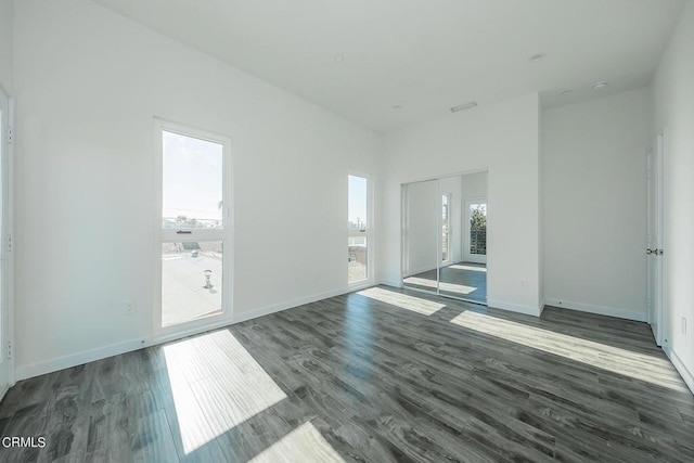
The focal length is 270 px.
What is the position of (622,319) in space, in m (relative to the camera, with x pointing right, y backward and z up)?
(3.89, -3.77, -1.24)

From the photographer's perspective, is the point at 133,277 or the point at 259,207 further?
the point at 259,207

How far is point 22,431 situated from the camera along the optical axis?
5.37ft

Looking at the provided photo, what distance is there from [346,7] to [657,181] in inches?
147

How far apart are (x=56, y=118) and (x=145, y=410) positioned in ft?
8.28

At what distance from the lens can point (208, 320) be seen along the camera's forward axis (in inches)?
129

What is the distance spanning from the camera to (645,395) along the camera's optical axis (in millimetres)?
2043

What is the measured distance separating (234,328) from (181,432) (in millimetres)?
1715

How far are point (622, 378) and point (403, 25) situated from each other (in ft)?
12.3

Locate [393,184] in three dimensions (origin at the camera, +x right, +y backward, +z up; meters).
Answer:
(0.96, -5.59, 0.98)

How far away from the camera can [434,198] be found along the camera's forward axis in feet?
17.4

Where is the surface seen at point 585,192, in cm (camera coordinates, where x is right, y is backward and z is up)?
(366, -411, 60)

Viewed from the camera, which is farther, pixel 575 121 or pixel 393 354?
pixel 575 121

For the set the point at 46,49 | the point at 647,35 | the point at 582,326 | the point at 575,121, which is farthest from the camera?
the point at 575,121

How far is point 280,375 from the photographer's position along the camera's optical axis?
7.48ft

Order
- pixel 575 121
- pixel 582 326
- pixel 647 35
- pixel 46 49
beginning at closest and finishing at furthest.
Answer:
pixel 46 49 → pixel 647 35 → pixel 582 326 → pixel 575 121

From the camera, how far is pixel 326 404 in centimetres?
191

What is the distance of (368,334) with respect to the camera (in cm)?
313

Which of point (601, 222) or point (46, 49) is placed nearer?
point (46, 49)

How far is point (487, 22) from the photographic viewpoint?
2580 mm

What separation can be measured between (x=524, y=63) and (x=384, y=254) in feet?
12.5

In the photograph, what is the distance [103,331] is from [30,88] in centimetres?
217

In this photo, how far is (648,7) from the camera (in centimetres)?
236
